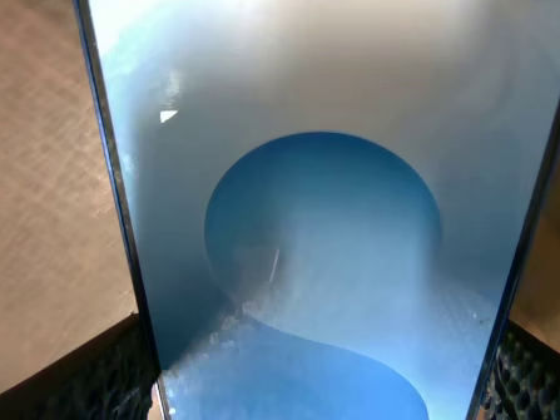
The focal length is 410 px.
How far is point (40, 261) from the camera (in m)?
0.095
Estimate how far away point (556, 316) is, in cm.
9.7
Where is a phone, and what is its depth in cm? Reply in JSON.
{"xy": [335, 102], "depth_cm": 6.7}
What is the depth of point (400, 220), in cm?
7.6
